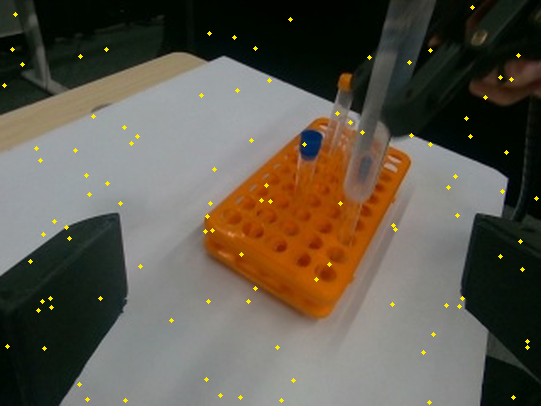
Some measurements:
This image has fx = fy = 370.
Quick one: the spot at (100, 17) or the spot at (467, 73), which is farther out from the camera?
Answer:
the spot at (100, 17)
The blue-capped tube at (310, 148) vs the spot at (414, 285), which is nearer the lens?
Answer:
the blue-capped tube at (310, 148)
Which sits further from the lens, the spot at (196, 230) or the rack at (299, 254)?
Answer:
the spot at (196, 230)
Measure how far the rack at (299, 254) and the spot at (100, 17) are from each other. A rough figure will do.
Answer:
2.37 m
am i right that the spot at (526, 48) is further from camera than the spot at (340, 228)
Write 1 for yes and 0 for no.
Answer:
0
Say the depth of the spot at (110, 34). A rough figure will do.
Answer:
2.17 m
